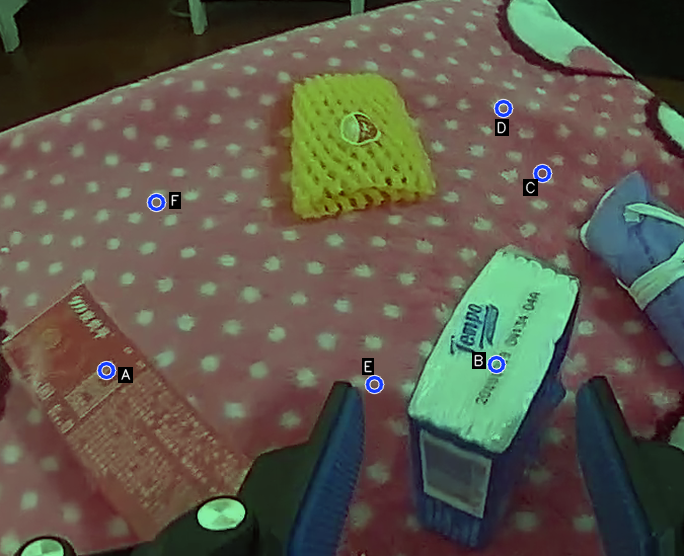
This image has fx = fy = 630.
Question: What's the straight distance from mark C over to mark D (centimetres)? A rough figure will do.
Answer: Approx. 5 centimetres

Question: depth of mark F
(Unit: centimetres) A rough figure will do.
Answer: Approx. 27 centimetres

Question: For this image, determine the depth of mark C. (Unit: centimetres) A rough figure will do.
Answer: Approx. 28 centimetres

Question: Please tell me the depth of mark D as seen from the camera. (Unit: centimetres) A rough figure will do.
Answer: Approx. 30 centimetres

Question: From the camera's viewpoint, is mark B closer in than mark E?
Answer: Yes

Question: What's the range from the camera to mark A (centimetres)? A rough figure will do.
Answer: Approx. 19 centimetres

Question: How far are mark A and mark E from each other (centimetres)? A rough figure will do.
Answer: Approx. 9 centimetres

